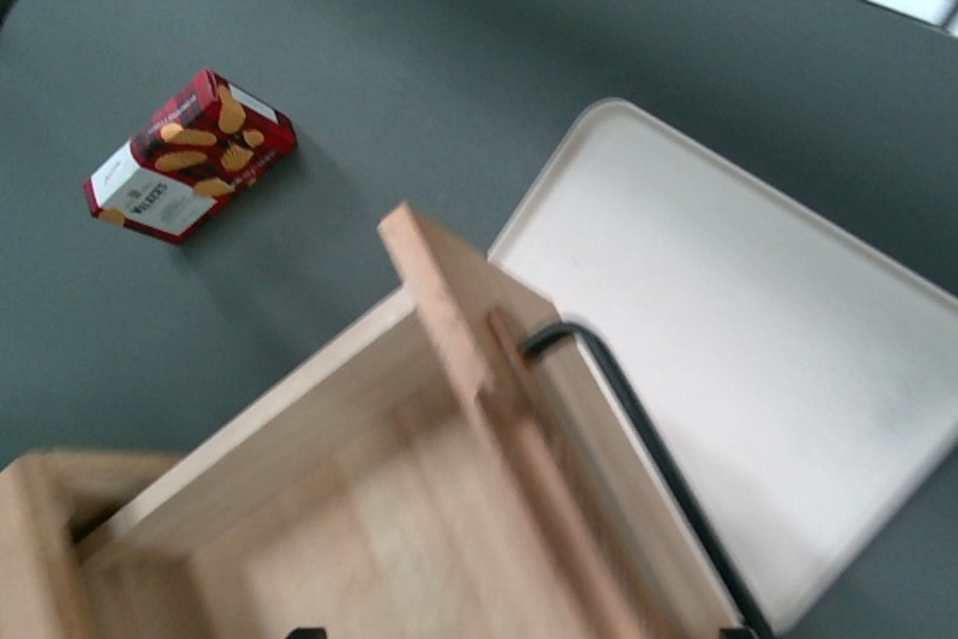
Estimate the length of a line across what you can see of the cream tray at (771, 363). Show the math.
Actual size ≈ 38.3 cm
Edge pixels: (543, 170), (906, 497)
Size in pixels = √((906 − 543)² + (497 − 170)²) = 489 px
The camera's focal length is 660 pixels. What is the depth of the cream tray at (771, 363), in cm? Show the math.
Depth = focal length × actual size ÷ size in pixels = 660 × 38.3 ÷ 489 = 51.7 cm
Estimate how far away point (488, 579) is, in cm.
30.9
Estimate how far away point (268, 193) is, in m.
0.698
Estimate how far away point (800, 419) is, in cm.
48.7
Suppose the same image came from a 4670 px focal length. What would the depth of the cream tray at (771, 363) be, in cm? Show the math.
Depth = focal length × actual size ÷ size in pixels = 4670 × 38.3 ÷ 489 = 365.8 cm
